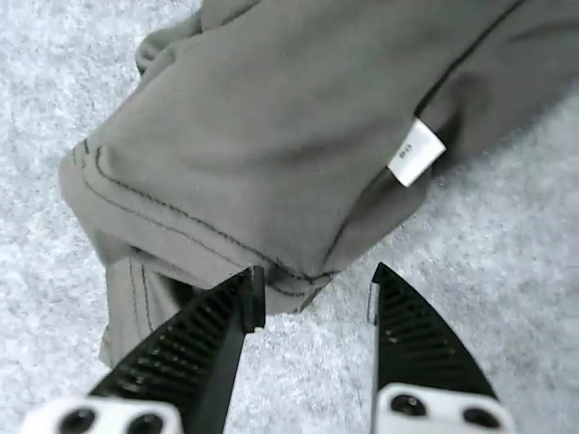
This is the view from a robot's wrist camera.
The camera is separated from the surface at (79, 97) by 7 in.
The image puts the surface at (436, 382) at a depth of 3 in.
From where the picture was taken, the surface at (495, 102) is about 5 in away.
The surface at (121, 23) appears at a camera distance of 6 in.
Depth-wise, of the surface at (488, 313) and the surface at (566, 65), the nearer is the surface at (566, 65).
